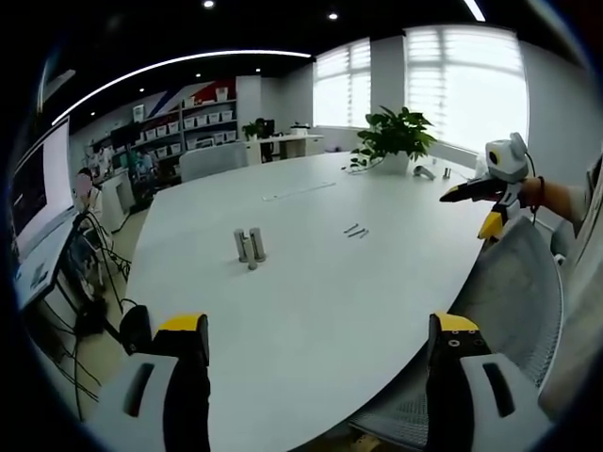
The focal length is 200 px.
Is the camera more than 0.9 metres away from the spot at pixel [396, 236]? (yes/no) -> No.
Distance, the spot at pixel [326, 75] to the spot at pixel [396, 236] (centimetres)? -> roughly 427.7 centimetres
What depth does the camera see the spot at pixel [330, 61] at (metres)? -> It's 3.006 metres away.
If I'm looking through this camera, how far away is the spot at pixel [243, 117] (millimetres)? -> About 4411 millimetres.
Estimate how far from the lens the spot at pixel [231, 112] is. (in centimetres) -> Maybe 417.1 centimetres.
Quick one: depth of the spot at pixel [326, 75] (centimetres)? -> Close to 325.0 centimetres.
